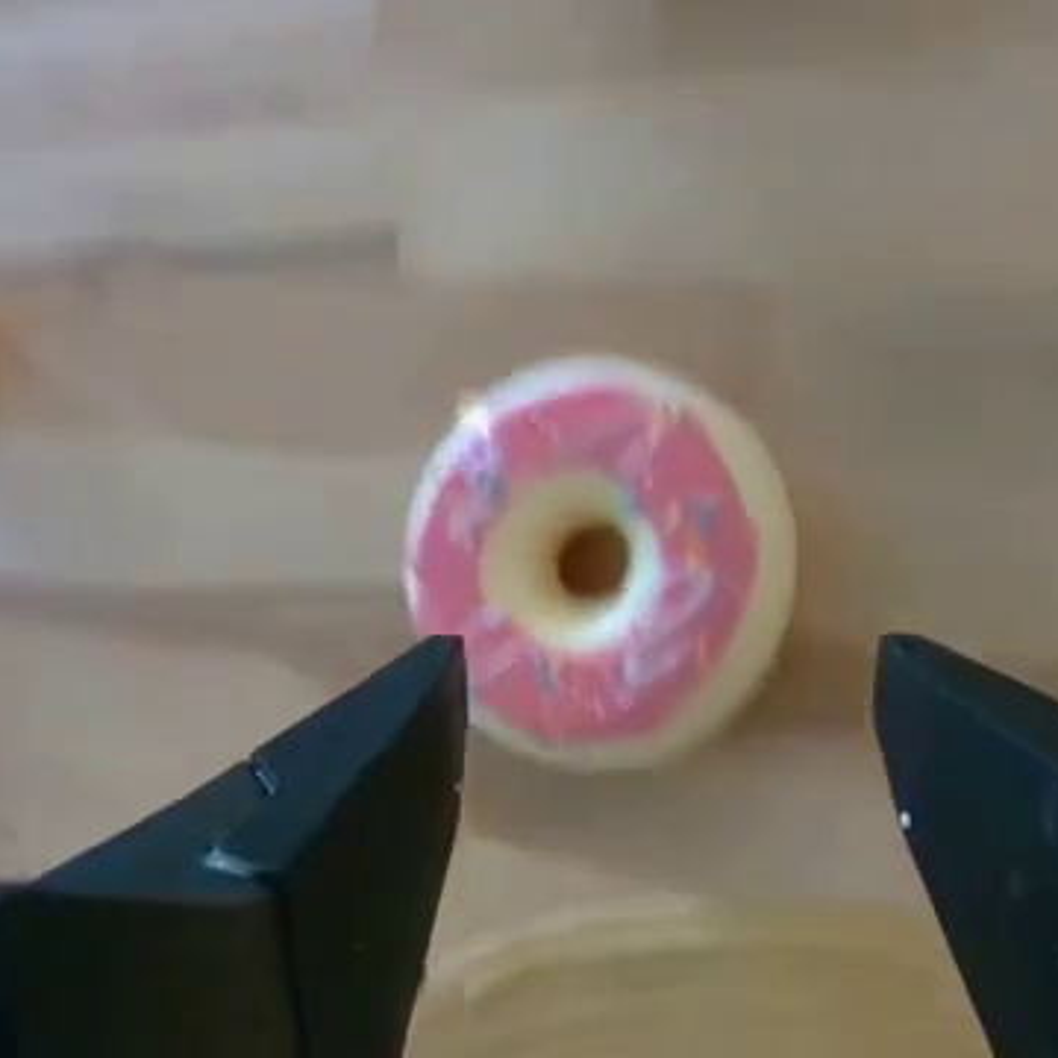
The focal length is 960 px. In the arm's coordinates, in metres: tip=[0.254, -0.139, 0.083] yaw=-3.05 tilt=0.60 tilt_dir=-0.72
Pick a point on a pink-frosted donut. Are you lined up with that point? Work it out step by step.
Pink-frosted donut: at (595, 454)
Going straight down, the gripper lands at: (857, 642)
Gap right in the picture ≈ -0.050 m
Gap up in the picture ≈ 0.040 m
Picture right, in the arm's axes = (cos(yaw), sin(yaw)) = (cos(-3.05), sin(-3.05)) = (-0.996, -0.091)
Picture up, in the arm's axes = (-sin(yaw), cos(yaw)) = (0.091, -0.996)
Move = gap right · picture right + gap up · picture up = -0.050 · (-0.996, -0.091) + 0.040 · (0.091, -0.996) = (0.053, -0.035) m
Target = tip + move = (0.254, -0.139) + (0.053, -0.035) = (0.307, -0.174) m
Distance to move = √(0.053² + (-0.035)²) = 0.064 m
Lined up (within 0.02 m)? 0.064 ≥ 0.02, so no
